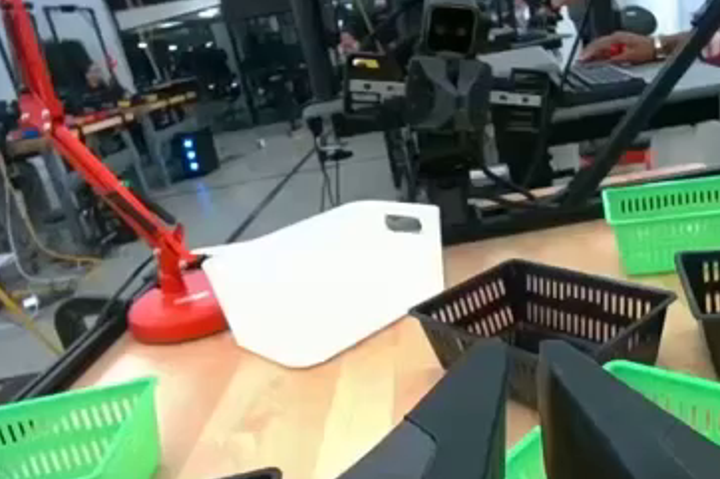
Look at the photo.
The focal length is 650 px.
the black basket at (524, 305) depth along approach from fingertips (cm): 39.0
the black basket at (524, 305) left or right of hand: right
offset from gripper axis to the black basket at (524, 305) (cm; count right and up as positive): 4.3, -15.7
